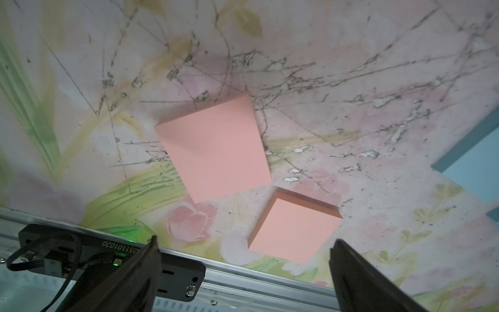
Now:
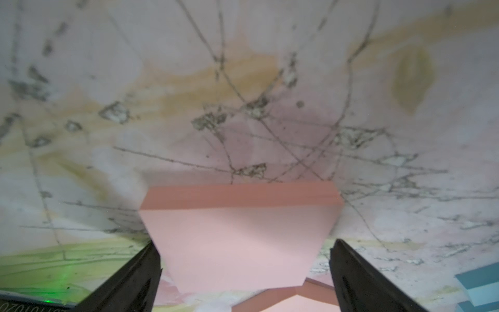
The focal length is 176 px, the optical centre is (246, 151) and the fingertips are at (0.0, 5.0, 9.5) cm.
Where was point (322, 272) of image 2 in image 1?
[296, 181]
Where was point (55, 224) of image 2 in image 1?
[123, 162]
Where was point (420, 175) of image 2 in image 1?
[299, 71]
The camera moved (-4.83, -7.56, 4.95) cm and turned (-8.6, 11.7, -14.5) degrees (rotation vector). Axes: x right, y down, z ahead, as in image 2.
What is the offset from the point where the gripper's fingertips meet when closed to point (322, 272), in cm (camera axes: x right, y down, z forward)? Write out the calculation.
Same point in image 1: (296, 181)
Lens distortion: small
Corrected for the turn = (296, 181) rotated by (8.6, -11.7, 14.5) degrees = (253, 161)
Disparity in y = 161 - 272 = -111 px
Pixels from centre = 161 - 151 = 10 px
Depth = (focal length · move down - pixels from centre · move ahead) / disparity = (176 · (-7.56) - 10 · 4.95) / (-111) = (-1330.56 - 49.5) / (-111) = -1380.06 / (-111) = 12.4 cm
Right of the camera ≈ 5.4 cm
Down from the camera ≈ 8.0 cm
Offset = (right, down, depth) - fingertips = (5.4, 8.0, 12.4) - (0.0, 5.0, 9.5) = (5.4, 3.0, 2.9) cm
Between the fingers? no
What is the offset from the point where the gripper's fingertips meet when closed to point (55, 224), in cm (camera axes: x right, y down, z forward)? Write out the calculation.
Same point in image 1: (123, 162)
Lens distortion: small
Corrected for the turn = (123, 162) rotated by (8.6, -11.7, 14.5) degrees = (62, 92)
Disparity in y = 92 - 224 = -132 px
Pixels from centre = 92 - 151 = -59 px
Depth = (focal length · move down - pixels from centre · move ahead) / disparity = (176 · (-7.56) - (-59) · 4.95) / (-132) = (-1330.56 - (-292.05)) / (-132) = -1038.51 / (-132) = 7.9 cm
Right of the camera ≈ -8.6 cm
Down from the camera ≈ 3.1 cm
Offset = (right, down, depth) - fingertips = (-8.6, 3.1, 7.9) - (0.0, 5.0, 9.5) = (-8.6, -1.9, -1.6) cm
Between the fingers? no
